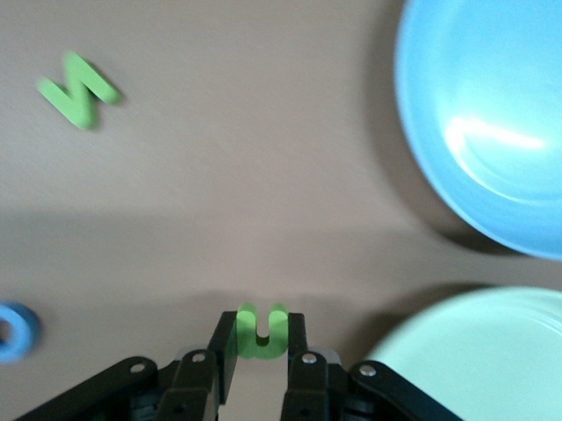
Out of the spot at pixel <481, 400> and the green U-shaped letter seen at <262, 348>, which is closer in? green U-shaped letter seen at <262, 348>
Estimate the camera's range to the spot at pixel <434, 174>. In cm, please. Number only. 18.2
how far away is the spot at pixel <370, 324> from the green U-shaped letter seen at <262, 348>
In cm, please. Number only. 8.0
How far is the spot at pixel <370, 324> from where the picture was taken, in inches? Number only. 8.0
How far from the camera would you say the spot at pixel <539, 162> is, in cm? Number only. 19.4
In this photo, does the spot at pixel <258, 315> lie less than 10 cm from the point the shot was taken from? No
